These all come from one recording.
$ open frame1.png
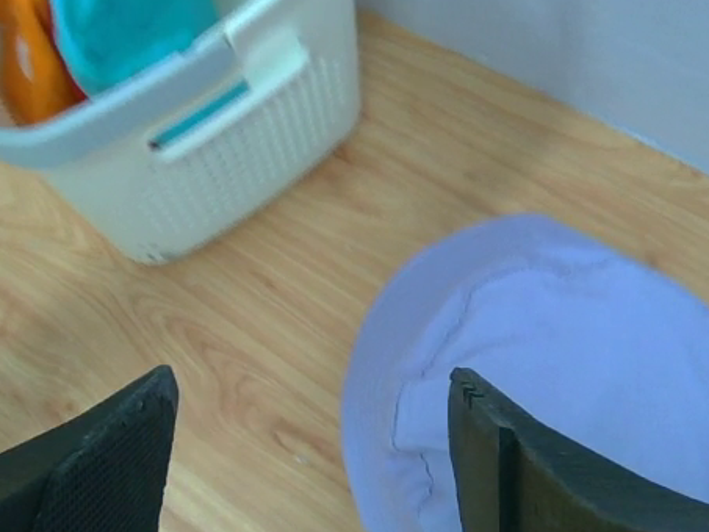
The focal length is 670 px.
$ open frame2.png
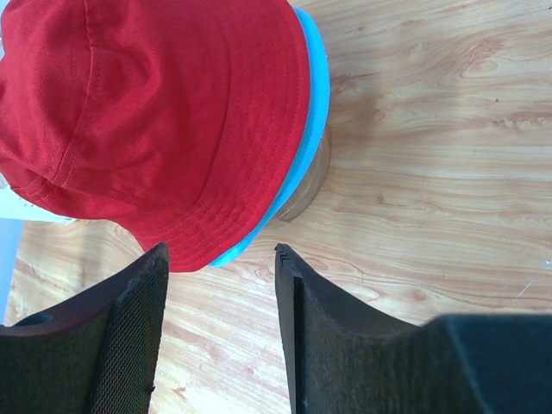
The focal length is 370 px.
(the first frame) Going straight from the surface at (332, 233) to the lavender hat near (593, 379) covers 32.0cm.
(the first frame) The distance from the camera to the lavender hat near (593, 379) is 23.1cm.
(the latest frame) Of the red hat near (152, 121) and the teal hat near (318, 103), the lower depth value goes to the red hat.
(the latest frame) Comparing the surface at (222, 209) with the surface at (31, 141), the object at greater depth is the surface at (222, 209).
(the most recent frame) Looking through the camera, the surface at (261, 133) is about 22.5cm away.
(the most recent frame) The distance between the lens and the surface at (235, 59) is 21.9cm.
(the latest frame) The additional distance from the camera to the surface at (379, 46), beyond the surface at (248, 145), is 12.4cm.
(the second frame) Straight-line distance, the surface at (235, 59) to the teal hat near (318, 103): 5.8cm.
